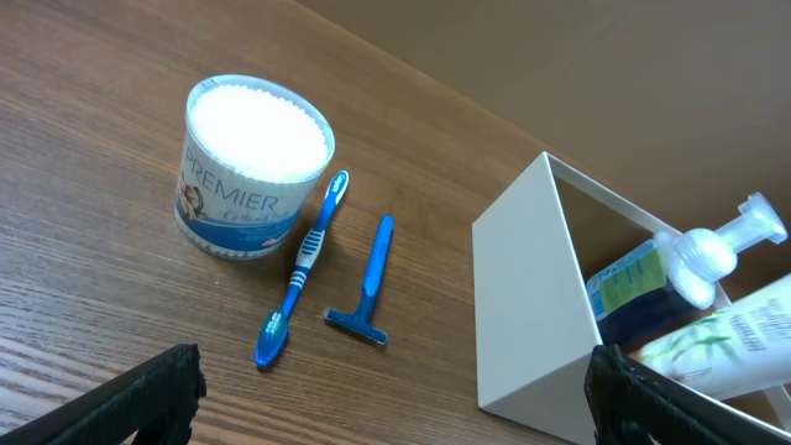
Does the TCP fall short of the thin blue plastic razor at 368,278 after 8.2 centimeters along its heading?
yes
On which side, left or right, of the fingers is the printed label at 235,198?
left
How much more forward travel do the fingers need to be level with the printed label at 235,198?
12.3 centimeters
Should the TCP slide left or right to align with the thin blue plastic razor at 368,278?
left
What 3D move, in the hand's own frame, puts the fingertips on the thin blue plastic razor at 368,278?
left 1.9 centimeters, down 9.0 centimeters, forward 17.0 centimeters
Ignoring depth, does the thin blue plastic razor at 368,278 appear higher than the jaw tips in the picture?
yes
